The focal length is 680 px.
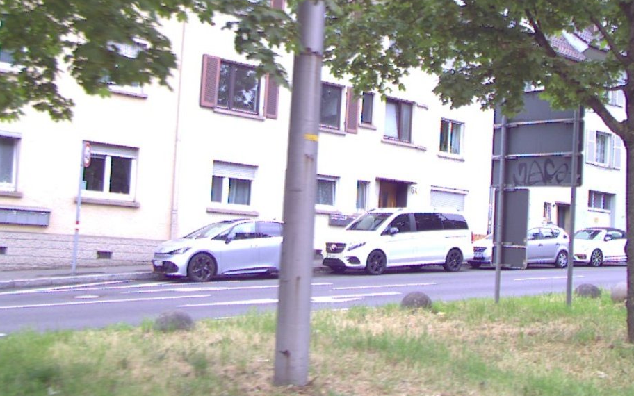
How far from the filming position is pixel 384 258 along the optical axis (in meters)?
20.0

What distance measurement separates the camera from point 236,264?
17.1 meters

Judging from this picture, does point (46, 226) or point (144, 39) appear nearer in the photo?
point (144, 39)

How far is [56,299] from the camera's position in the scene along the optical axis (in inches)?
449

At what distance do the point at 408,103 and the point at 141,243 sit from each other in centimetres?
1129

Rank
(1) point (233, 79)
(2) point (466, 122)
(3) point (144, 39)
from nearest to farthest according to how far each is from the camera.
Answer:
(3) point (144, 39) → (1) point (233, 79) → (2) point (466, 122)

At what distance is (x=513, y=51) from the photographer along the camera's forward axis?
6864 mm

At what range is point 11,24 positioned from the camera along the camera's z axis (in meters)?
5.48

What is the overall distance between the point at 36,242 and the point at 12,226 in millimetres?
737

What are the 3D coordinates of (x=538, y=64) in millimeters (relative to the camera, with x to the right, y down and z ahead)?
(2308, -1341, 7223)

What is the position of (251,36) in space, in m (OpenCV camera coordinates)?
(-0.46, -1.07, 4.73)

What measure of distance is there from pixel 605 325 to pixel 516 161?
404 centimetres

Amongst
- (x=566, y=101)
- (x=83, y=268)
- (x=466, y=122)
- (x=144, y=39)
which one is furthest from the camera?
(x=466, y=122)

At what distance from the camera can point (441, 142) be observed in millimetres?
30791

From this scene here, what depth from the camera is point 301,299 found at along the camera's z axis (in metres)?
5.32

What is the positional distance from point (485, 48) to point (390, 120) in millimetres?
16385

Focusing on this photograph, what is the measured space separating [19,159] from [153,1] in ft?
52.9

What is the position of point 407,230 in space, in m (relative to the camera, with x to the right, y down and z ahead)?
(2.68, 0.92, 20.42)

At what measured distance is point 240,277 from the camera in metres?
16.4

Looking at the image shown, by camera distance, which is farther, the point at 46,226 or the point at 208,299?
the point at 46,226

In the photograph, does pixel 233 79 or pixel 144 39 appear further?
pixel 233 79

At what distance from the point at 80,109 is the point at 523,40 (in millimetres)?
14410

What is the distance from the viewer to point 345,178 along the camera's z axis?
23.5 m
